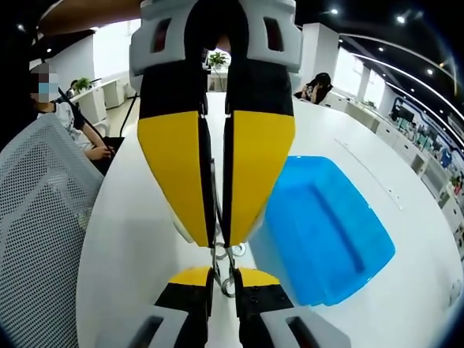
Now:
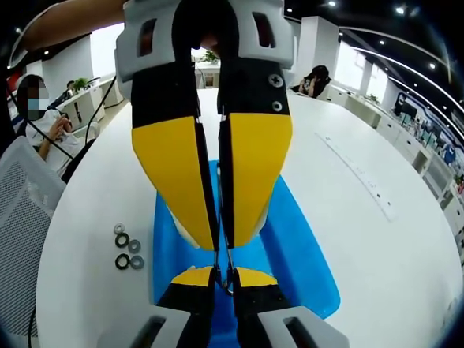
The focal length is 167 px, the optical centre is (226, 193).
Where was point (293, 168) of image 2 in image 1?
hidden
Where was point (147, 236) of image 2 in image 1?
hidden
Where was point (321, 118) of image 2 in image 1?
[335, 126]
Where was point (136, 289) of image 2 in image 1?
hidden
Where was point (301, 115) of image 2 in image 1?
[319, 122]
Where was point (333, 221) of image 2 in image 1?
hidden
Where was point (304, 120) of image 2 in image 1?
[323, 127]
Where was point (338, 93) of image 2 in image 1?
[338, 99]
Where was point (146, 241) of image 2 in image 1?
hidden
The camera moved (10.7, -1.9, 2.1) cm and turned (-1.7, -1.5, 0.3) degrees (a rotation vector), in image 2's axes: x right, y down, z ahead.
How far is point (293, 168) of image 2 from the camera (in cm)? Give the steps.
In image 1: hidden, so can't triangulate
Estimated depth ≈ 26.1 cm
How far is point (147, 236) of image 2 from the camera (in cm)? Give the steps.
In image 1: hidden, so can't triangulate
Estimated depth ≈ 16.5 cm
